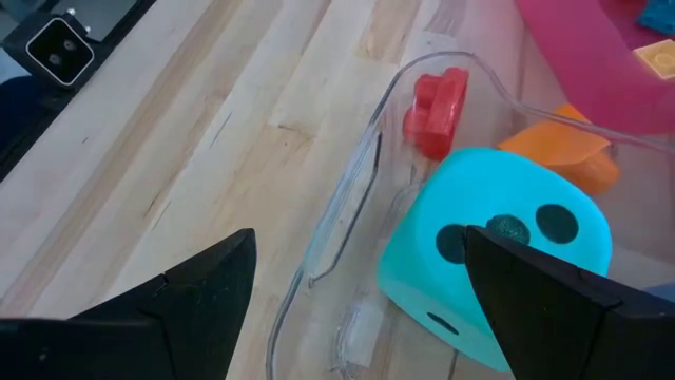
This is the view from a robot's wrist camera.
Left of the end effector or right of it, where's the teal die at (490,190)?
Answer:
right
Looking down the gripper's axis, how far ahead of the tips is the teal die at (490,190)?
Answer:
~4.6cm
